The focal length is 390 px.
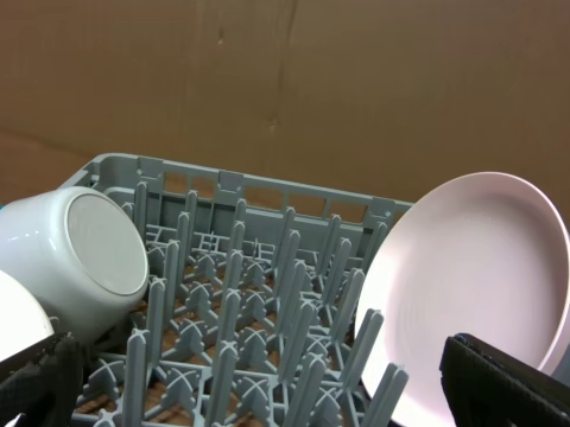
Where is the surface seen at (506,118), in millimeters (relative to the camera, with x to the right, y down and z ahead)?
(294, -128, 528)

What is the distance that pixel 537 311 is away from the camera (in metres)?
0.23

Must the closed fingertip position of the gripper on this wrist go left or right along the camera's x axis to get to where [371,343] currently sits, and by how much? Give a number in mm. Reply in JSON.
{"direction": "right", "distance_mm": 69}

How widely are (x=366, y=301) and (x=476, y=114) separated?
34.4cm

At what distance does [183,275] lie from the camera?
1.267 ft

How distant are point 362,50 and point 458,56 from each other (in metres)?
0.12

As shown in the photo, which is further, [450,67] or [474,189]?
[450,67]

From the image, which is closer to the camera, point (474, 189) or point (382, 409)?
point (382, 409)

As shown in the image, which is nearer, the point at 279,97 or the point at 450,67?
the point at 450,67

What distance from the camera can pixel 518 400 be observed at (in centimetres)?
7.1

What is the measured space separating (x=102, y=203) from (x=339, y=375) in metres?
0.23

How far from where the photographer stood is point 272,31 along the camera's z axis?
0.54 metres

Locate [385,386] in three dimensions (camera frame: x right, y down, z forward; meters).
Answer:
(0.061, 0.106, 0.241)

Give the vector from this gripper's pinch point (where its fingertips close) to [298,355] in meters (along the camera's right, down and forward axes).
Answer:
(0.016, 0.078, 0.211)

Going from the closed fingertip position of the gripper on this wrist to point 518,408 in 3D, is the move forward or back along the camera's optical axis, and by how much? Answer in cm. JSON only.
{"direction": "back", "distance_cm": 2.4}

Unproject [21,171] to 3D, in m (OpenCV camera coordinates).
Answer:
(-0.403, -0.065, 0.562)

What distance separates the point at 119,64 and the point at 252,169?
276 mm

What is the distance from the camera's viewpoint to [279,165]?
617 mm

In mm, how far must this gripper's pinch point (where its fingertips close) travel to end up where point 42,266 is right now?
190

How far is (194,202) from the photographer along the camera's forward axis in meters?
0.45

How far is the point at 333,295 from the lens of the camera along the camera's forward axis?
0.41 meters

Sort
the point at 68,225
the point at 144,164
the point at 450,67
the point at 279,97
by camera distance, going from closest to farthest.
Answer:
the point at 68,225
the point at 144,164
the point at 450,67
the point at 279,97

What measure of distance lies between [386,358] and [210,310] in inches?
6.25

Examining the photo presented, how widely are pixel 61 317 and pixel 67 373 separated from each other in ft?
0.58

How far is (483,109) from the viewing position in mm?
530

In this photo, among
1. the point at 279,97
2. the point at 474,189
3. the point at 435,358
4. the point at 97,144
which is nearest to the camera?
the point at 435,358

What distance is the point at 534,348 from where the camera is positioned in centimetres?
21.6
